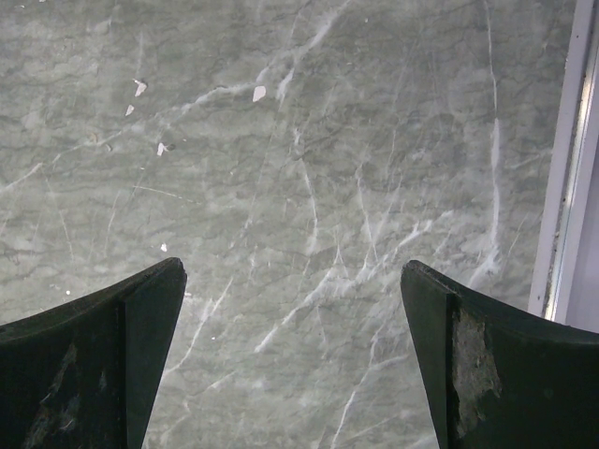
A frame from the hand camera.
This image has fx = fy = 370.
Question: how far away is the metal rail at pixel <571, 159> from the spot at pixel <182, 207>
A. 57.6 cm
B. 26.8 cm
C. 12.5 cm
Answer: B

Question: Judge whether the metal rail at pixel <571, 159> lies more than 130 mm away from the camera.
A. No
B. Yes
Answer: B

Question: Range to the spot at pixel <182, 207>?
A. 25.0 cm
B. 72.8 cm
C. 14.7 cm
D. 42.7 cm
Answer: A

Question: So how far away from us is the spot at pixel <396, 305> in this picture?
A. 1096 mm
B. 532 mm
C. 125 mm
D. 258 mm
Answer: D

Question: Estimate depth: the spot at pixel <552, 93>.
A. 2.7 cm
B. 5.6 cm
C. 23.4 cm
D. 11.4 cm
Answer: C

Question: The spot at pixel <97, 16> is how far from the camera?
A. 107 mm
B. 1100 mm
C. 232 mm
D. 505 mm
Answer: C

